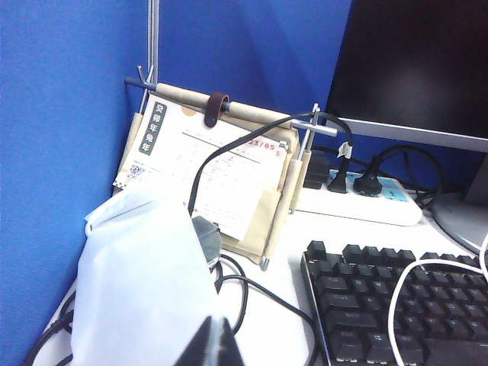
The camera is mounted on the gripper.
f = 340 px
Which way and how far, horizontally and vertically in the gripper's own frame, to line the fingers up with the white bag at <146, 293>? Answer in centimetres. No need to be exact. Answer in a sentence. It's 6 cm to the left and 10 cm down in the gripper's frame.
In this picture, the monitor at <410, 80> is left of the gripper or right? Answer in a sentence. In this image, the monitor at <410, 80> sits on the gripper's right.
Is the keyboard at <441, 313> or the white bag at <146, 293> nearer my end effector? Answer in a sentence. Of the keyboard at <441, 313> and the white bag at <146, 293>, the manipulator's fingertips sit nearer to the white bag.
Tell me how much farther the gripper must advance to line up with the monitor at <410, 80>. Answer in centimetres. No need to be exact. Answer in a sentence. Along where the gripper points, the separation between its tips and the monitor at <410, 80> is 32 cm.
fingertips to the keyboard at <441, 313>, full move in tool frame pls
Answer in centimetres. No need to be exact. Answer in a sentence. You'd move 17 cm to the right, 16 cm down and 14 cm forward.
